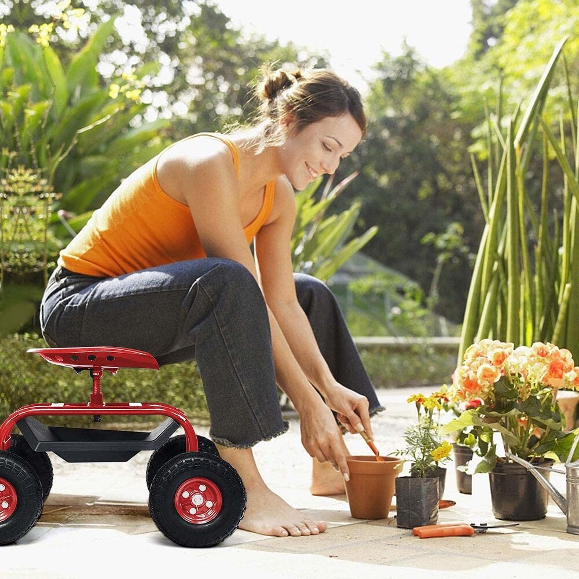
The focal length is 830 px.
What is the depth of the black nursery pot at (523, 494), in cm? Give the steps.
Edges: (490, 495), (548, 496)
Actual size parallel to the image plane ≈ 13.2 cm
Size in pixels = √((548 − 490)² + (496 − 495)²) = 58 px
Depth = focal length × actual size ÷ size in pixels = 830 × 13.2 ÷ 58 = 188.9 cm
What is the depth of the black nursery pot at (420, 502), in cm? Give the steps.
Edges: (410, 476), (410, 529)
Actual size parallel to the image plane ≈ 11.3 cm
Size in pixels = 529 − 476 = 53 px
Depth = focal length × actual size ÷ size in pixels = 830 × 11.3 ÷ 53 = 177.0 cm
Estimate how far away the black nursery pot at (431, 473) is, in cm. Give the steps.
Edges: (410, 469), (443, 497)
Actual size parallel to the image plane ≈ 10.9 cm
Size in pixels = √((443 − 410)² + (497 − 469)²) = 43 px
Depth = focal length × actual size ÷ size in pixels = 830 × 10.9 ÷ 43 = 210.4 cm
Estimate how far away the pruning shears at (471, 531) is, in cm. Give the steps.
Edges: (412, 530), (518, 525)
Actual size parallel to the image plane ≈ 21.7 cm
Size in pixels = √((518 − 412)² + (530 − 525)²) = 106 px
Depth = focal length × actual size ÷ size in pixels = 830 × 21.7 ÷ 106 = 169.9 cm
